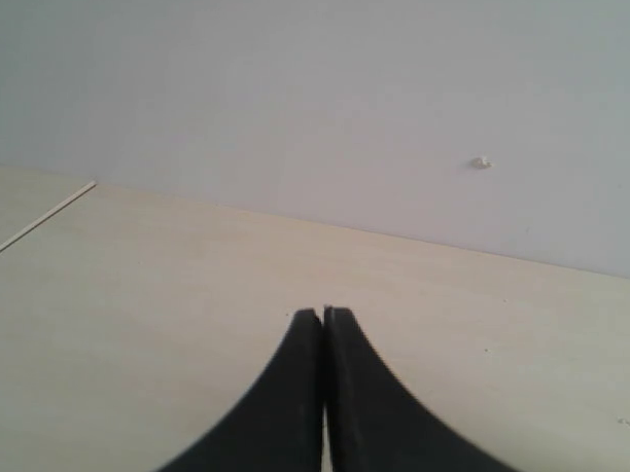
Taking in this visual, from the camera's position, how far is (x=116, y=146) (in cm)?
69.2

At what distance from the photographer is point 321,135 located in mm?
643

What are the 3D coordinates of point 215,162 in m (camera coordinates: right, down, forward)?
(-0.135, -0.100, 0.686)

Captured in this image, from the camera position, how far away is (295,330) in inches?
4.09

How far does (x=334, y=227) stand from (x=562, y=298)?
302 millimetres

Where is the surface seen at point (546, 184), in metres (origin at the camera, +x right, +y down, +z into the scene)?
(0.291, -0.065, 0.640)

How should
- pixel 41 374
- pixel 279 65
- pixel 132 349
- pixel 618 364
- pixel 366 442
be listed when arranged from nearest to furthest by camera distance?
pixel 366 442
pixel 41 374
pixel 132 349
pixel 618 364
pixel 279 65

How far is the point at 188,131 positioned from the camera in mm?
664

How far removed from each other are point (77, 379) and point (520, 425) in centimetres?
36.0

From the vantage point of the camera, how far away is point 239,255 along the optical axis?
610 mm

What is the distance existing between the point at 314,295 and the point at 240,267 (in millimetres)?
94

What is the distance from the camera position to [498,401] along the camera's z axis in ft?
1.482

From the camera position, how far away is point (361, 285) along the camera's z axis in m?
0.588

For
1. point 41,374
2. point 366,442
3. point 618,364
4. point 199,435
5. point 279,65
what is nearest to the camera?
point 366,442

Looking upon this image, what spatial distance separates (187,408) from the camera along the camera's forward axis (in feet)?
1.305

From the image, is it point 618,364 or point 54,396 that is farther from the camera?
point 618,364

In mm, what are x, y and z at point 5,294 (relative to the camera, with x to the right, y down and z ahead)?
(-291, 55, 487)

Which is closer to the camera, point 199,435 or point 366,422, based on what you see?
point 366,422

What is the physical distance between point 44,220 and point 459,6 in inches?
21.29

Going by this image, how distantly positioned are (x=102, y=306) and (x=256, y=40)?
0.339 meters

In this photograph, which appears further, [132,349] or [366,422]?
[132,349]

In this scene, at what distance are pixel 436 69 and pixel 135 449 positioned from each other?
482 mm

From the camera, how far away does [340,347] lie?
9.6 cm
